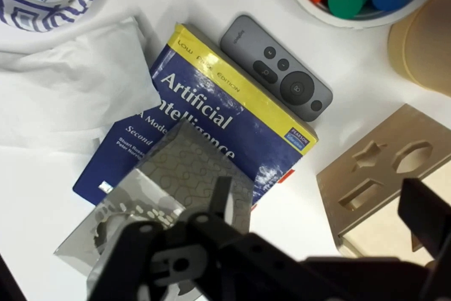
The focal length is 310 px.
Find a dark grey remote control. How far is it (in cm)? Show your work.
Location: (245, 39)
Endpoints: (229, 27), (322, 112)
Size in pixels = √((322 − 229)² + (112 − 27)²) = 126 px
Physical size ≈ 14.1 cm
Depth = focal length × physical size / size in pixels = 310 × 14.1 / 126 = 34.7 cm
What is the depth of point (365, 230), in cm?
27.3
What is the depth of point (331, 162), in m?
0.396
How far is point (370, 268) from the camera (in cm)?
9.2
